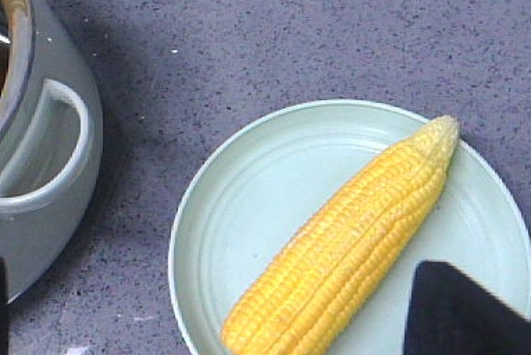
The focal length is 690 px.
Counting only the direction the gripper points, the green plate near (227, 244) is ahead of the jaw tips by 260 millimeters.
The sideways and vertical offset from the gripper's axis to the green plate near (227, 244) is 12 millimeters to the right and 137 millimeters down.
